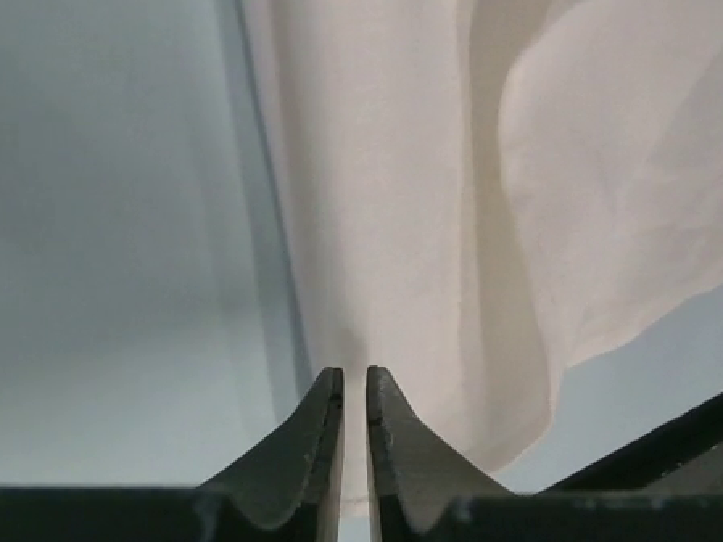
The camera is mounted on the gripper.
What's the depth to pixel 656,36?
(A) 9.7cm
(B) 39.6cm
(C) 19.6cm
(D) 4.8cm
C
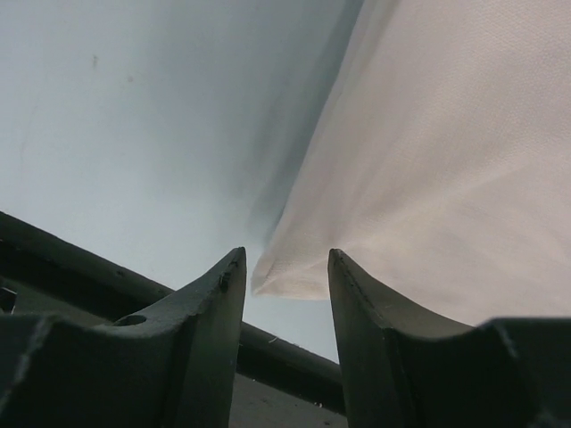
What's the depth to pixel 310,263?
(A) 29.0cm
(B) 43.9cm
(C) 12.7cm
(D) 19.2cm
D
